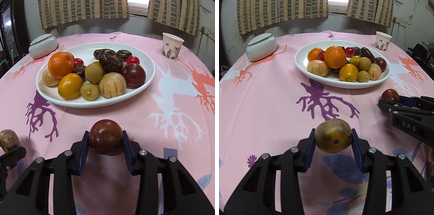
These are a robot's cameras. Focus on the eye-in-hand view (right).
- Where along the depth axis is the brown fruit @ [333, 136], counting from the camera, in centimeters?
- 9.4 centimeters
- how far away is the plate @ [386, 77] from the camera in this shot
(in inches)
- 7.0 inches
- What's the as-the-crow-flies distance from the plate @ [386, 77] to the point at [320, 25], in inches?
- 36.5 inches
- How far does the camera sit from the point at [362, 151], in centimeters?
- 7.6 centimeters
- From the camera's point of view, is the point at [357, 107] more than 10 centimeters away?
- Yes
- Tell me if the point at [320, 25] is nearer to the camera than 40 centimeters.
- No
